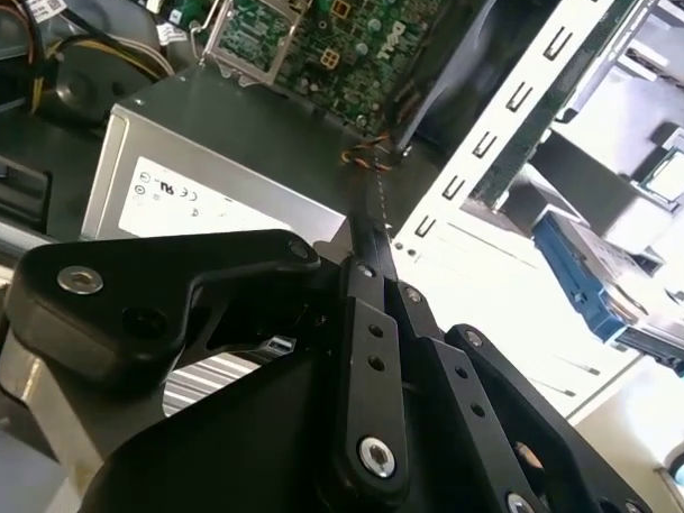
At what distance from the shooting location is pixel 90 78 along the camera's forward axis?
12.96 inches

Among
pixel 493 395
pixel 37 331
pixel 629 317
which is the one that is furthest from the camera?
pixel 629 317

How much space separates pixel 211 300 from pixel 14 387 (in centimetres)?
3.5

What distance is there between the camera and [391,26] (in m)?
0.300

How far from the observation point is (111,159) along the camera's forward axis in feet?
0.675

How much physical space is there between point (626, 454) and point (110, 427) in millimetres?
2421

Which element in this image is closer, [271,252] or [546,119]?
[271,252]

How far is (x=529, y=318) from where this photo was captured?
45.2 centimetres

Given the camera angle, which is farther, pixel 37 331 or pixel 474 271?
pixel 474 271

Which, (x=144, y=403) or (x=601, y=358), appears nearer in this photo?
(x=144, y=403)

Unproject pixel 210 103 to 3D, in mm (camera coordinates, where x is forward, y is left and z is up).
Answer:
(247, 73, 85)

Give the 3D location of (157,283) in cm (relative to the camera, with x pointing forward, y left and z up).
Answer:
(7.9, 3.3, -0.5)

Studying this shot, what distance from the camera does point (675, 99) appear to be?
32.8 cm

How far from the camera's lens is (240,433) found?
6.5 centimetres

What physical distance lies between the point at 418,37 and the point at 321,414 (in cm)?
29.5

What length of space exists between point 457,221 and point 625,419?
1899 mm

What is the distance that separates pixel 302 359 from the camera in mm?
86

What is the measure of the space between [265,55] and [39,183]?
0.557 feet

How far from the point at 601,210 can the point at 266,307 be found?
0.224 meters

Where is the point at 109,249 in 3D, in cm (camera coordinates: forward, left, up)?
(8.1, 4.2, 0.1)

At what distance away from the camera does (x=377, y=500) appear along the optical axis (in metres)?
0.057

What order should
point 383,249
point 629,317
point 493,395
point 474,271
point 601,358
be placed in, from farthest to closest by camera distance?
point 601,358 → point 474,271 → point 629,317 → point 383,249 → point 493,395

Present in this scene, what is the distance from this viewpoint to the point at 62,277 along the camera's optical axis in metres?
0.070
